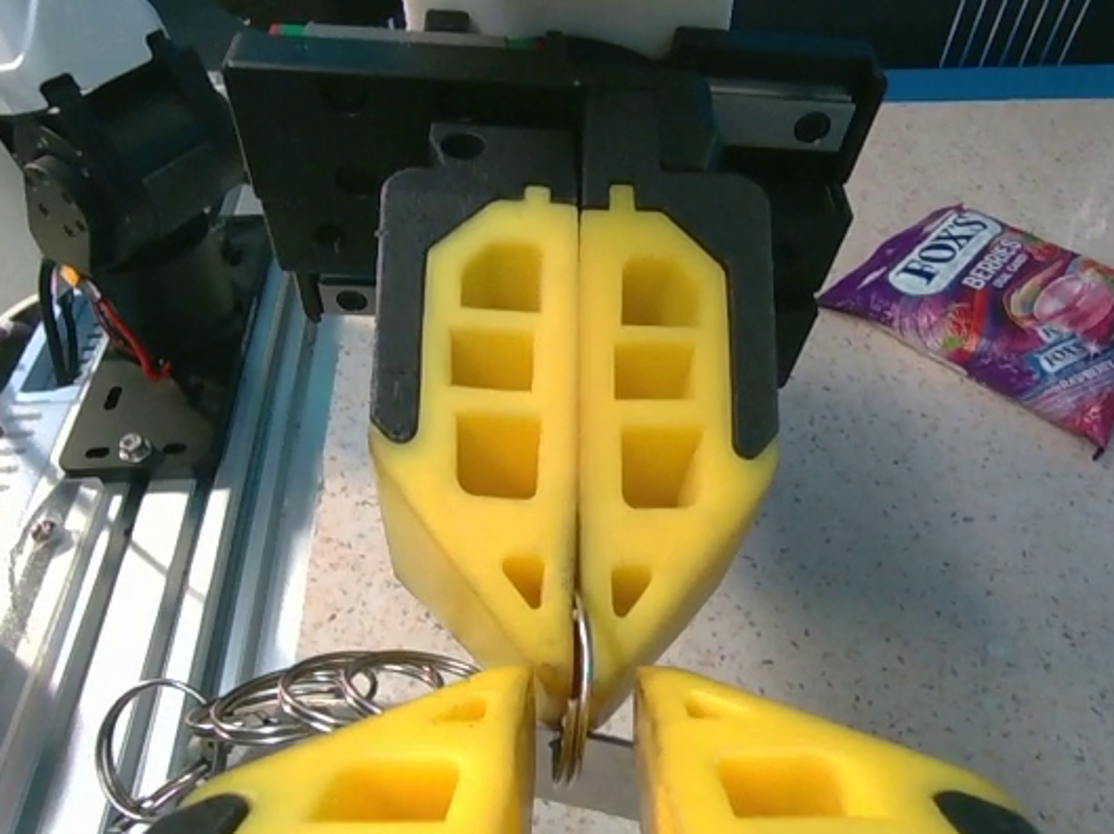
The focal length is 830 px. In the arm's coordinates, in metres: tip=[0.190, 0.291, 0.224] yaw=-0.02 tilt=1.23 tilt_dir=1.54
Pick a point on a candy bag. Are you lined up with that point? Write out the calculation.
Candy bag: at (1062, 332)
Spot straight below the gripper: (585, 708)
Error right in the image ≈ 0.255 m
Error up in the image ≈ 0.279 m
Image right, in the arm's axes = (cos(yaw), sin(yaw)) = (cos(-0.02), sin(-0.02)) = (1.000, -0.020)
Image up, in the arm's axes = (-sin(yaw), cos(yaw)) = (0.020, 1.000)
Move = error right · image right + error up · image up = 0.255 · (1.000, -0.020) + 0.279 · (0.020, 1.000) = (0.261, 0.274) m
New position = tip + move = (0.190, 0.291) + (0.261, 0.274) = (0.451, 0.565) m
Distance to move = √(0.261² + 0.274²) = 0.378 m
Lined up (within 0.02 m)? 0.378 ≥ 0.02, so no
